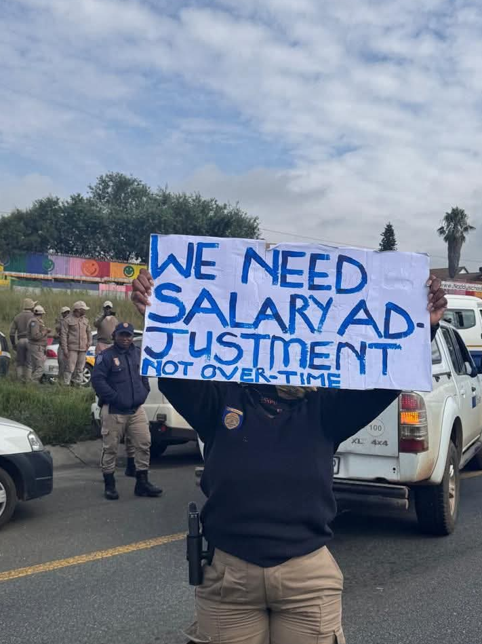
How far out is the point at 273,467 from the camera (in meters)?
2.53

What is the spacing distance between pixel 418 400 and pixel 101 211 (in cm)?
6034

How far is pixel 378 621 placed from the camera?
4.72m

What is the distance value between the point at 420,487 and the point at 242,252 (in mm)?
4077

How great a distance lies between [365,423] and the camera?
2.76 meters

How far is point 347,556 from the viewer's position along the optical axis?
6093 millimetres

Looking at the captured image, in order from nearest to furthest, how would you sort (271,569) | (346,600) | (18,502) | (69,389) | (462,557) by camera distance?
(271,569) < (346,600) < (462,557) < (18,502) < (69,389)

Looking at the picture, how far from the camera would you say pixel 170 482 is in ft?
29.2

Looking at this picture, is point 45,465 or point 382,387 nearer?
point 382,387

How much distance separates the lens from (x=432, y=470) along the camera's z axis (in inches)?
249

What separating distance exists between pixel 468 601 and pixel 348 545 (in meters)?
1.46

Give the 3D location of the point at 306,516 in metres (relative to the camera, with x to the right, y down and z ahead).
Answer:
(0.21, 0.63, 2.52)

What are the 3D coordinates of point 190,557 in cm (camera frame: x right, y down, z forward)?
(-17, 79, 261)

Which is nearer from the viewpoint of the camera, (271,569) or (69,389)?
(271,569)

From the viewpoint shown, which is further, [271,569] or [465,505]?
[465,505]

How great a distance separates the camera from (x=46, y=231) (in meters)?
61.8

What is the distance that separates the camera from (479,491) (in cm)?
836

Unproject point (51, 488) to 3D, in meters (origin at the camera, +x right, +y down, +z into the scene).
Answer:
(-1.73, 1.51, 7.09)

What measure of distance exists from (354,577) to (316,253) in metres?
3.36

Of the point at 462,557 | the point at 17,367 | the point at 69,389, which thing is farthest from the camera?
the point at 17,367

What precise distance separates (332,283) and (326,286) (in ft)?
0.08

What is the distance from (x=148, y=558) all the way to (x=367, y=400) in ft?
12.1

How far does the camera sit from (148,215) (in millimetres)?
63312
